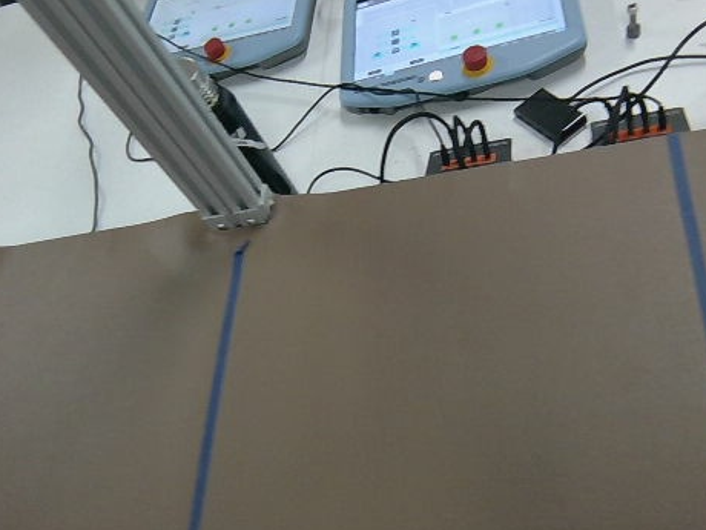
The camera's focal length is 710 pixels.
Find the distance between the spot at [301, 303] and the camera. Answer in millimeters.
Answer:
633 mm
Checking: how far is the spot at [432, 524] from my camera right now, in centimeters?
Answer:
48.8 cm
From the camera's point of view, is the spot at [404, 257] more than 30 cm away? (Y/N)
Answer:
Y
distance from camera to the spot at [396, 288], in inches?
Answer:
23.8 in
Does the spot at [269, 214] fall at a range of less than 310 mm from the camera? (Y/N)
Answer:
N
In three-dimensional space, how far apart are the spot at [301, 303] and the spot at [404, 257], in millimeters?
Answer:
100 mm
